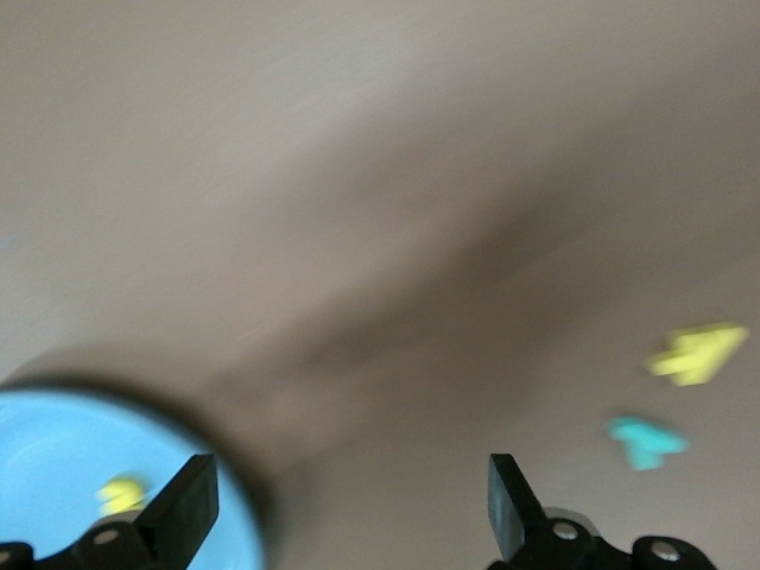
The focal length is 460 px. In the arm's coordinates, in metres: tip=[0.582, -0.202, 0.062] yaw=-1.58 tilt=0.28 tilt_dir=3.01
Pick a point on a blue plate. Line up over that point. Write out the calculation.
Blue plate: pixel (67, 442)
Going straight down, the gripper lands at: (367, 362)
Offset right in the picture ≈ -0.163 m
Offset up in the picture ≈ -0.043 m
Picture right, in the arm's axes = (cos(yaw), sin(yaw)) = (cos(-1.58), sin(-1.58)) = (-0.009, -1.000)
Picture up, in the arm's axes = (-sin(yaw), cos(yaw)) = (1.000, -0.009)
Move = offset right * picture right + offset up * picture up = -0.163 * (-0.009, -1.000) + (-0.043) * (1.000, -0.009) = (-0.042, 0.163) m
New position = tip + move = (0.582, -0.202) + (-0.042, 0.163) = (0.540, -0.039) m
Distance to move = sqrt((-0.042)^2 + 0.163^2) = 0.168 m
Lined up already (within 0.02 m)? 0.168 >= 0.02, so no
